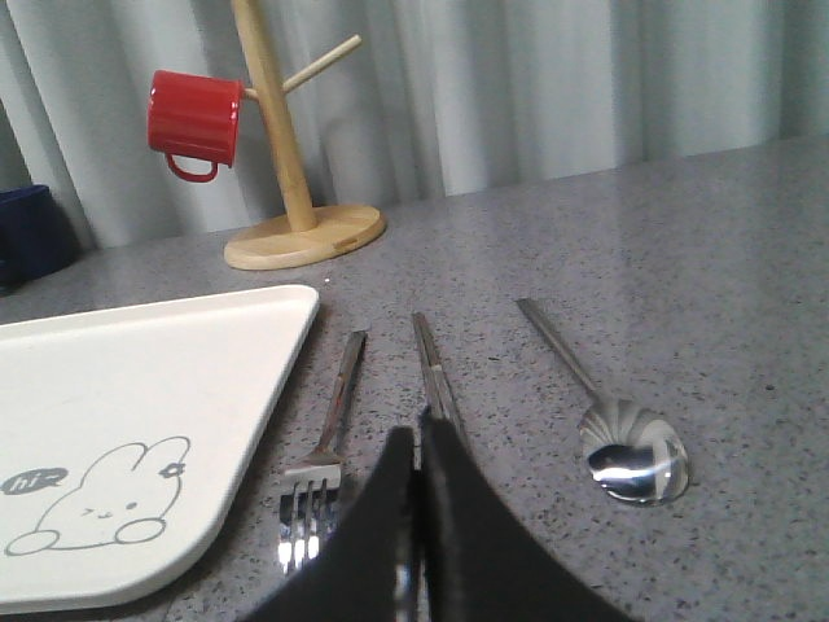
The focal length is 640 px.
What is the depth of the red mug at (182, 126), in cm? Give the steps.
True span ≈ 6.7 cm
Endpoints: (148, 122), (237, 134)
Span in the image = √((237 − 148)² + (134 − 122)²) = 90 px
Depth = focal length × true span ÷ span in the image = 640 × 6.7 ÷ 90 = 47.6 cm
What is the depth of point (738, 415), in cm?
26.2
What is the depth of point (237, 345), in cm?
40.4
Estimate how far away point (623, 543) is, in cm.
21.3
